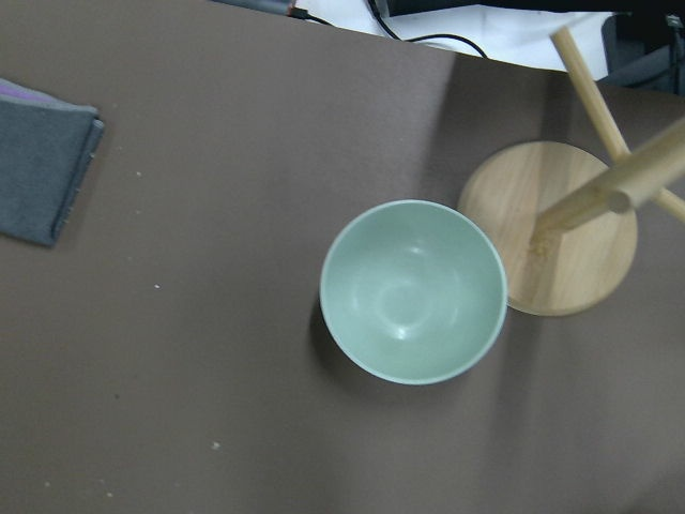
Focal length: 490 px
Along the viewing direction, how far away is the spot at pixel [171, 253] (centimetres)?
41.7 centimetres
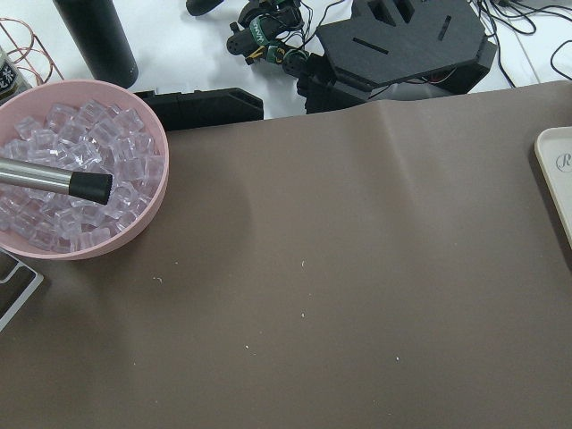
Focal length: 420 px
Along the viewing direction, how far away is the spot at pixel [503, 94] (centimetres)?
59.6 centimetres
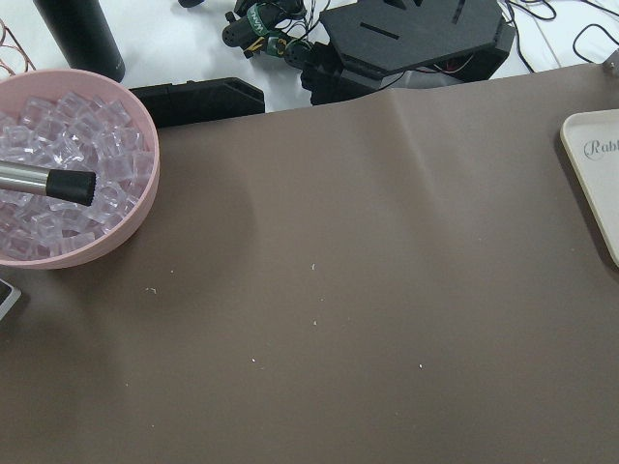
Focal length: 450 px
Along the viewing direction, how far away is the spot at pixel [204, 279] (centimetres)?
46.4 centimetres
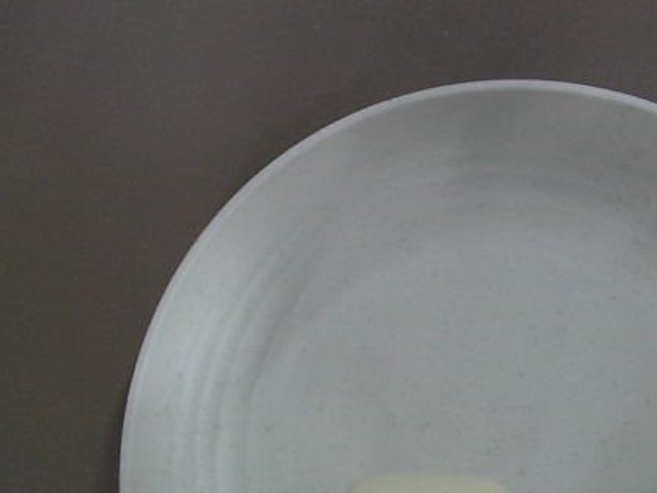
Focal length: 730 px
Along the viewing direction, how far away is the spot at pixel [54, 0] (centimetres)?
27.5 centimetres
